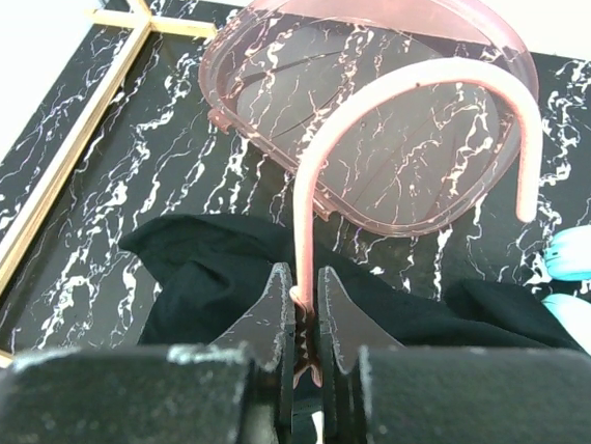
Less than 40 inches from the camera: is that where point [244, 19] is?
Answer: yes
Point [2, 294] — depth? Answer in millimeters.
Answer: 602 millimeters
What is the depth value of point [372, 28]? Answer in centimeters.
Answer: 68.4 centimeters
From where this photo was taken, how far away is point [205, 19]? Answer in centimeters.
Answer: 75.4 centimeters
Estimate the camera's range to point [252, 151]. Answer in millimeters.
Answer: 628 millimeters
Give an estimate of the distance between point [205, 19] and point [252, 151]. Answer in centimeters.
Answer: 31.2 centimeters
